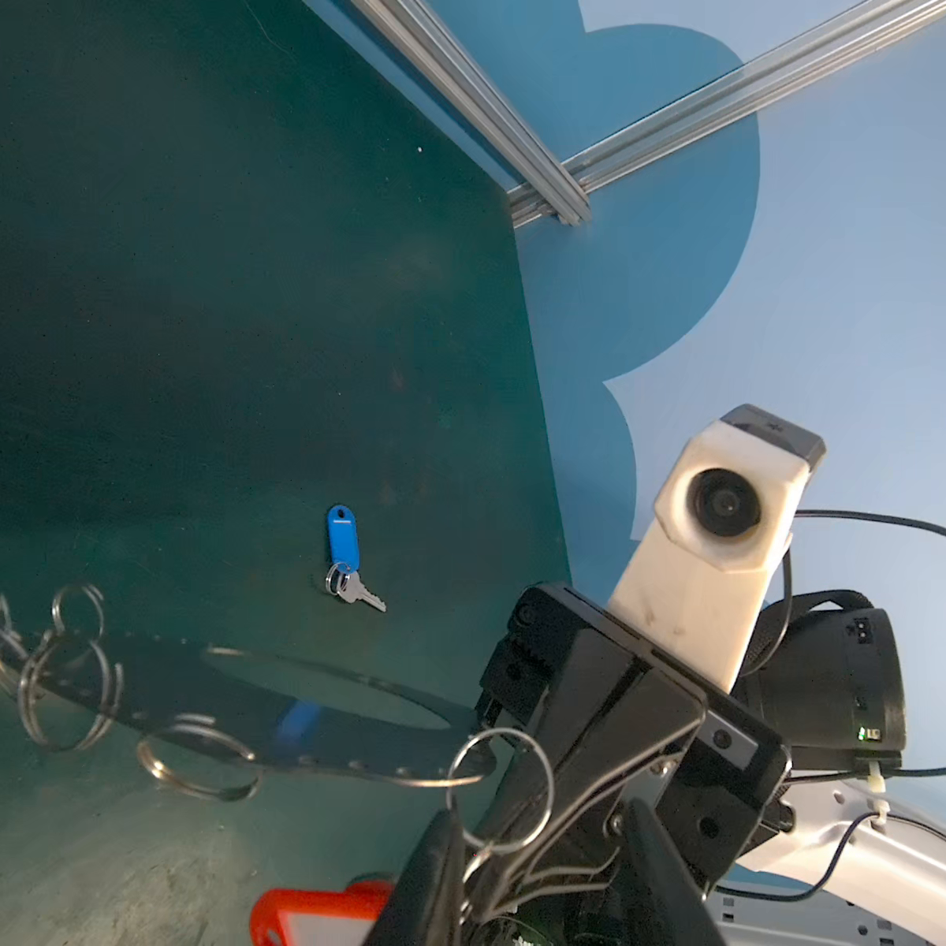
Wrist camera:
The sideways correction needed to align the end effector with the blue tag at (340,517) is 14.3 centimetres to the left.
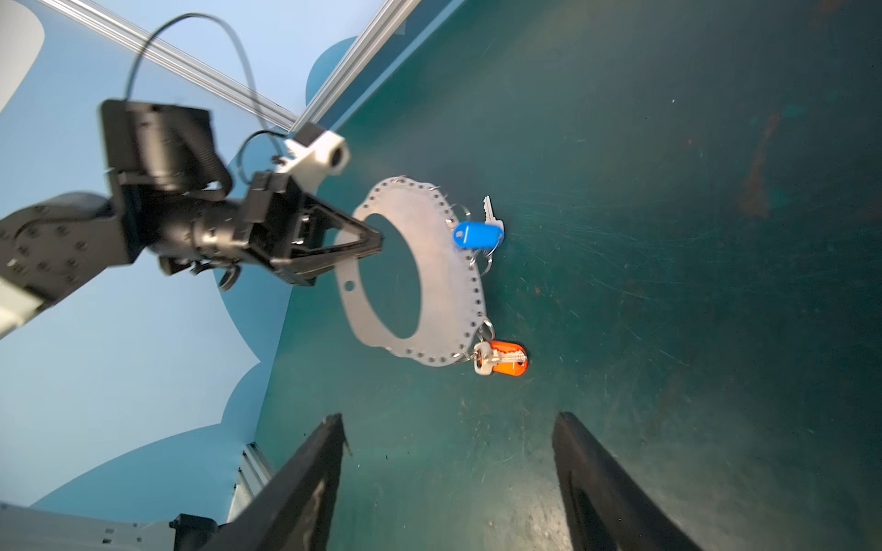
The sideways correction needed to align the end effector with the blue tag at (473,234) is 2.8 centimetres to the right.
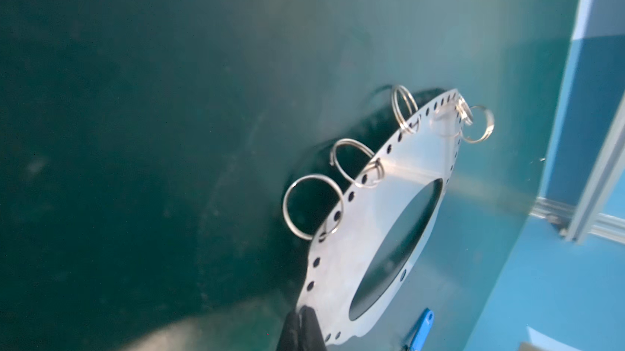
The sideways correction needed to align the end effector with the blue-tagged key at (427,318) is 13.5 centimetres to the right.
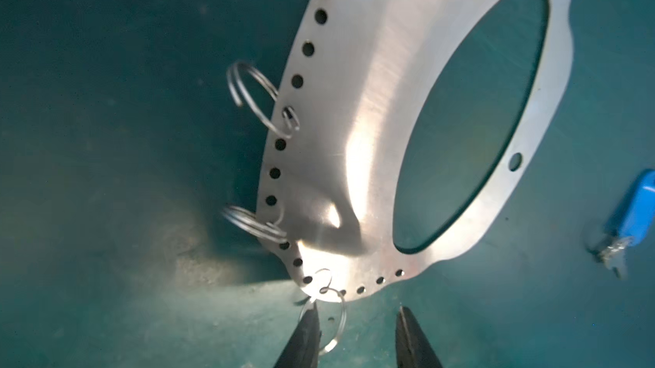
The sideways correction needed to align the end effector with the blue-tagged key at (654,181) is 19.5 centimetres to the right.
